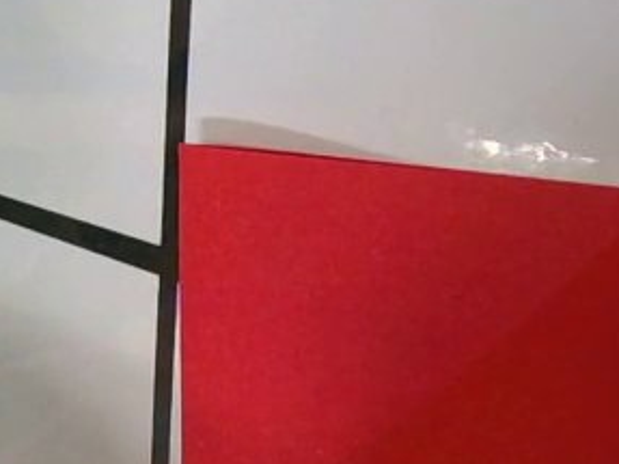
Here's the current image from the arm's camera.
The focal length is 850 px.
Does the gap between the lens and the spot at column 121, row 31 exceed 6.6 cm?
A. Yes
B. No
A
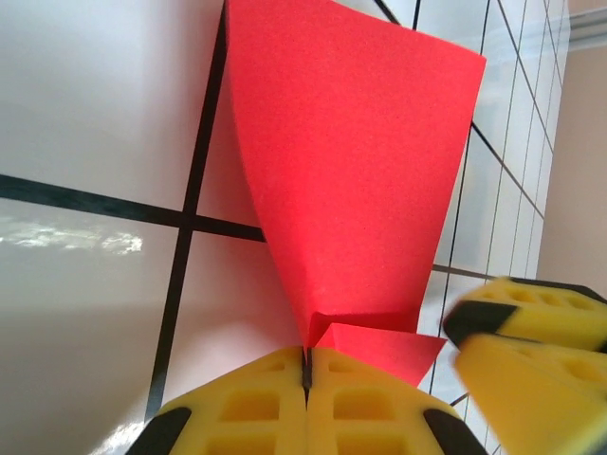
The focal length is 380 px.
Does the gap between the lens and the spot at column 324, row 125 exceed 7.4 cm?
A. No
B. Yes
B
